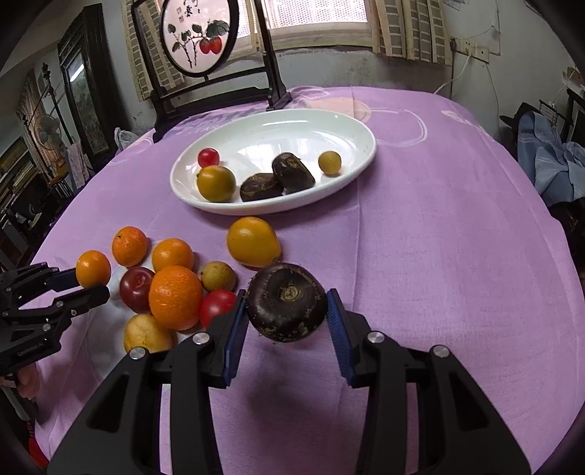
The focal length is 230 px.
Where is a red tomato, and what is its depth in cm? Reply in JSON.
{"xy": [218, 302], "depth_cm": 13.2}
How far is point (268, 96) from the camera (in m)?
0.397
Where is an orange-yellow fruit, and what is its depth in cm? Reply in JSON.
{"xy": [131, 243], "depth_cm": 18.6}
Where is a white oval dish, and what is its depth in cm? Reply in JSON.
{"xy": [248, 142], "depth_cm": 32.7}
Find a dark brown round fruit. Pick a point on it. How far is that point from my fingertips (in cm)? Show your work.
Where the fingertips would meet: at (291, 300), depth ~ 12.9 cm
Dark brown round fruit: at (287, 300), depth ~ 10.8 cm
Forward = object depth - fingertip depth = 10.8 - 12.9 = -2.1 cm
Right of the fingertips ~ -0.2 cm
Down from the fingertips ~ -0.6 cm
Distance = sqrt(forward**2 + right**2 + down**2) = sqrt((-2.1)**2 + (-0.2)**2 + (-0.6)**2) = 2.2 cm
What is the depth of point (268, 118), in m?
0.338
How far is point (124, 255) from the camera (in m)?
0.180
